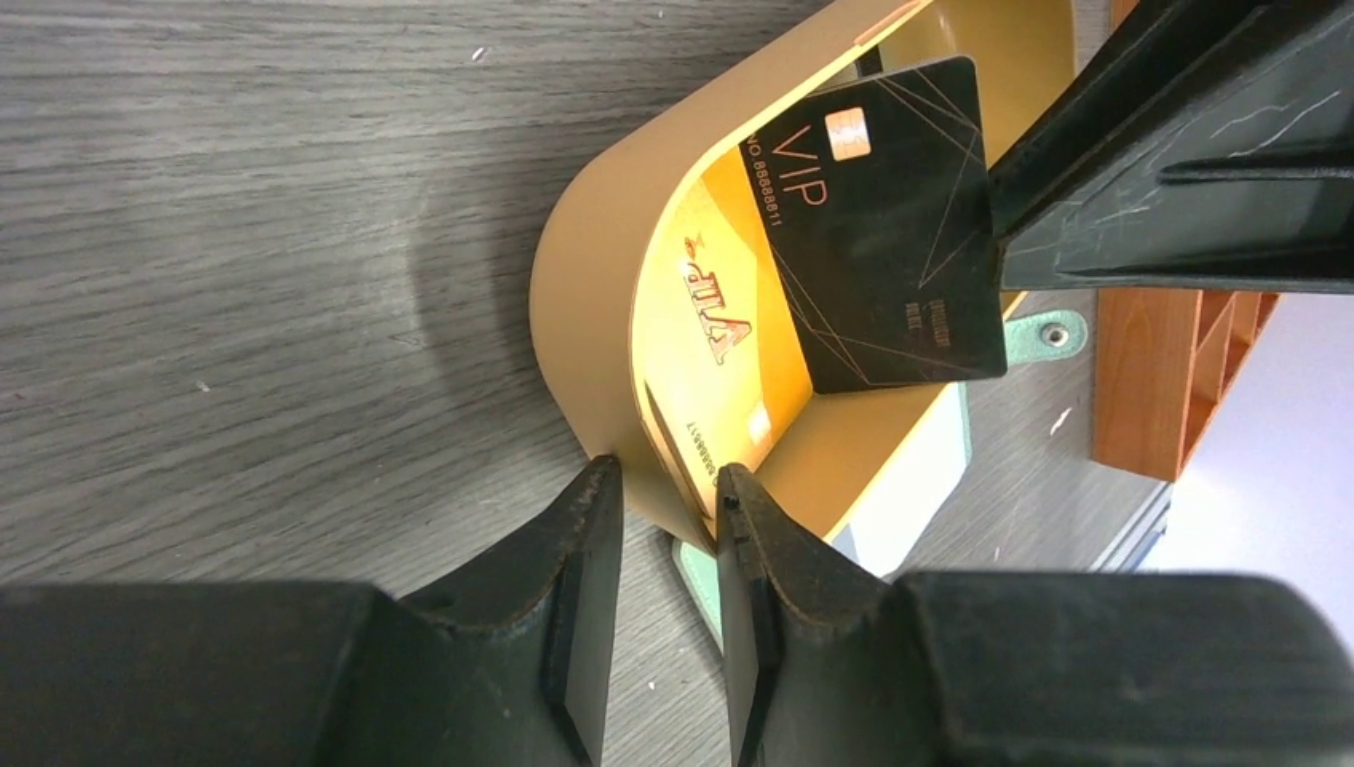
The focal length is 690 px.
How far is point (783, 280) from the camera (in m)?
0.189
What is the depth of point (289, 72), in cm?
11.1
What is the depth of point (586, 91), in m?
0.149
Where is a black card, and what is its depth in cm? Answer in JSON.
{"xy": [867, 168], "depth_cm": 16.5}
